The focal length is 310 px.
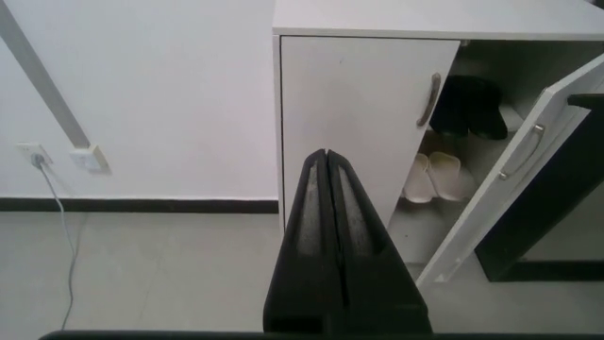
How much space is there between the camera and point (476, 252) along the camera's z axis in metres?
1.054

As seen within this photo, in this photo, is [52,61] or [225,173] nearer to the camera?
[52,61]

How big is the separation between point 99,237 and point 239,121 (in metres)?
0.680

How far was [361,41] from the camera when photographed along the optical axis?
40.8 centimetres

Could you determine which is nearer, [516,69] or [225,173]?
[516,69]

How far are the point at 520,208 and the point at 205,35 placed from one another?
0.931 m

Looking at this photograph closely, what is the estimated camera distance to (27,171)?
997 millimetres

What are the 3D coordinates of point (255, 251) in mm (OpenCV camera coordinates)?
(-155, 268, 1056)

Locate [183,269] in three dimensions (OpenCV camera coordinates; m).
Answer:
(-0.382, 0.314, 1.004)

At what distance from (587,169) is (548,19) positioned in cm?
39.6

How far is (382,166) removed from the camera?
591mm

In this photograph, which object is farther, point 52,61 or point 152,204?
point 152,204

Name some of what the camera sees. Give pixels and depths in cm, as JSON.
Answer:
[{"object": "black slippers", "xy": [469, 105], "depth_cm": 65.0}, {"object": "white slippers", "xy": [434, 178], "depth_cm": 80.3}]

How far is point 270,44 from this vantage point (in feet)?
2.284

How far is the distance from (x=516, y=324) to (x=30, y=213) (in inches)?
66.91

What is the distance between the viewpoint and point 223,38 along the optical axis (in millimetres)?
692

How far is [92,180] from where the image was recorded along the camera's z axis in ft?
3.359

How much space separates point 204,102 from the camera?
81.0cm
